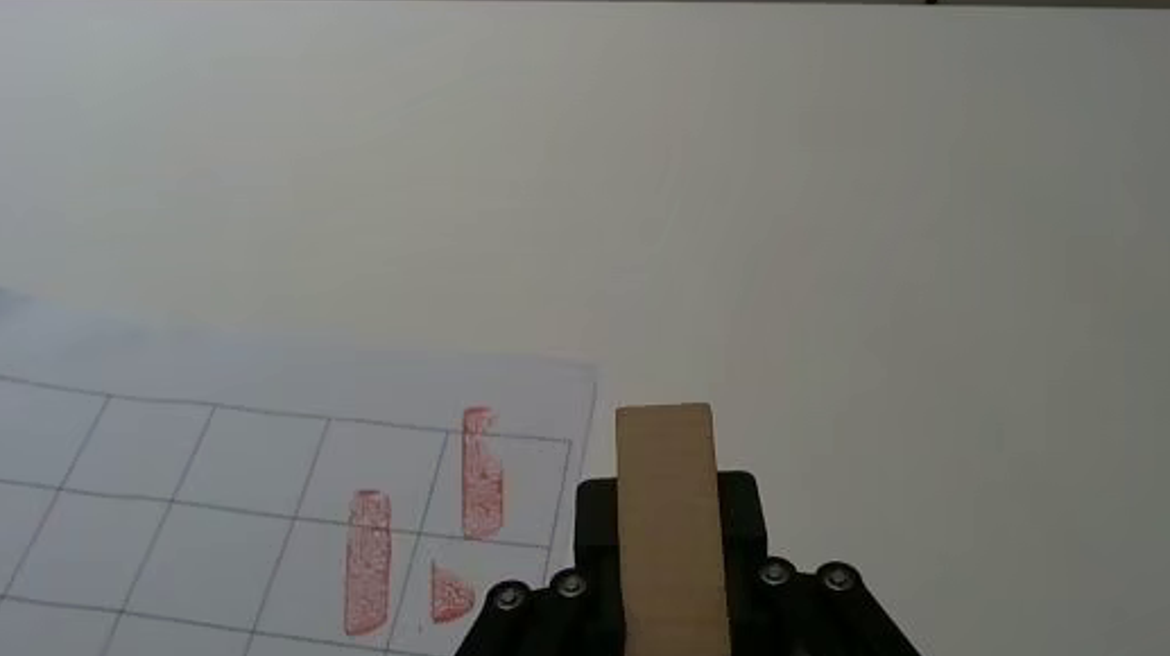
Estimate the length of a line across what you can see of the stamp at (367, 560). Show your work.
True size ≈ 4.0 cm
Endpoints: (367, 492), (367, 632)
Size in the image = 632 - 492 = 140 px
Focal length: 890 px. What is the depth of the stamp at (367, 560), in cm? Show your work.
Depth = focal length × true size / size in the image = 890 × 4.0 / 140 = 25.4 cm
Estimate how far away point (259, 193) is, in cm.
33.6
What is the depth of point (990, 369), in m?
0.28
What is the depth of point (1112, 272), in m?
0.30
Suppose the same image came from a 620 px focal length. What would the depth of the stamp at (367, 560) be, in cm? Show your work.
Depth = focal length × true size / size in the image = 620 × 4.0 / 140 = 17.7 cm
